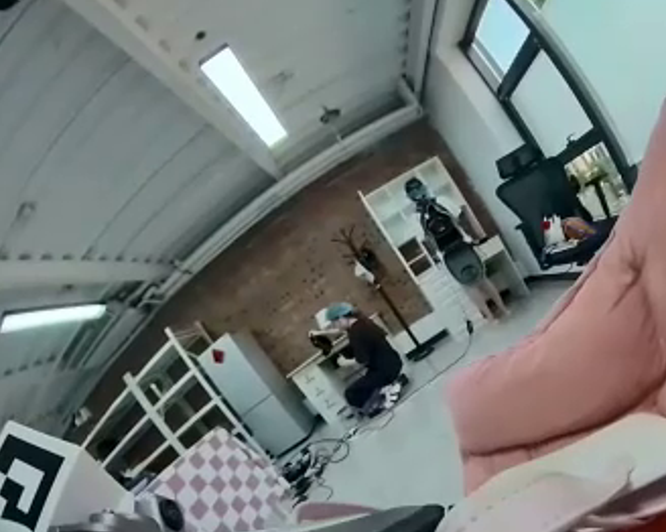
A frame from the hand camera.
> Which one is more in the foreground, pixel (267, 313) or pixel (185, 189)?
Pixel (185, 189).
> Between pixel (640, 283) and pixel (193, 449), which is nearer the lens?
Pixel (640, 283), I think.
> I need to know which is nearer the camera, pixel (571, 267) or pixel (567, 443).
It looks like pixel (567, 443) is nearer.
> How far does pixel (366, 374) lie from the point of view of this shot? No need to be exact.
Roughly 8 ft from the viewpoint.
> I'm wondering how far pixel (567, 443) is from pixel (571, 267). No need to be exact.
About 9 ft.
